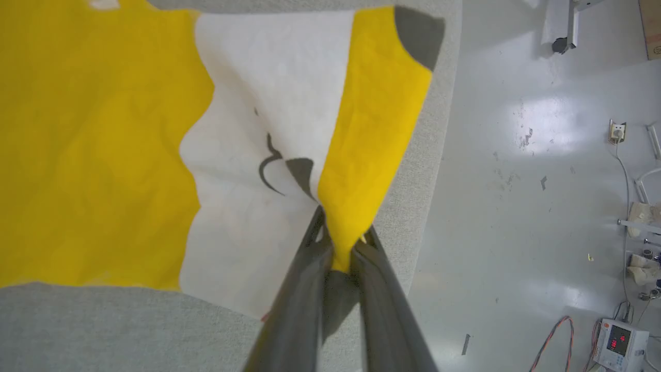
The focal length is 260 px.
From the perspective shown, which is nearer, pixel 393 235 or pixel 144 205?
pixel 144 205

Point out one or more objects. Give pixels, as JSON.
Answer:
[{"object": "glossy pale floor", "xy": [543, 155]}]

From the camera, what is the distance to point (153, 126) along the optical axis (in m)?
0.127

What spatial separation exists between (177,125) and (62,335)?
0.445ft

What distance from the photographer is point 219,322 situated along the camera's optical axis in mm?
171

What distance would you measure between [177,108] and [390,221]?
19.9cm

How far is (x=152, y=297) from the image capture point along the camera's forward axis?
153mm

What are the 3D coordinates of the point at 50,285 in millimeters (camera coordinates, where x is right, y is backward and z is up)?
(-153, -130, -56)

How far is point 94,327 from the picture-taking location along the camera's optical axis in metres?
0.140

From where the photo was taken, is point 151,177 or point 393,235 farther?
point 393,235

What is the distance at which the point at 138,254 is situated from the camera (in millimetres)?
130

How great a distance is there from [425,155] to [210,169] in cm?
21.0

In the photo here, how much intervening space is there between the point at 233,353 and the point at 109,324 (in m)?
0.079

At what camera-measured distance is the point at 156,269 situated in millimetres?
134

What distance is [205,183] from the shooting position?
134 millimetres

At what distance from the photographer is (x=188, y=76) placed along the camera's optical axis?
128mm

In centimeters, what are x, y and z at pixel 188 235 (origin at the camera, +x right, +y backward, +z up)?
(-7.7, -13.6, -2.8)

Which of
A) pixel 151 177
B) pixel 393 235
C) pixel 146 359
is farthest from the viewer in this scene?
pixel 393 235
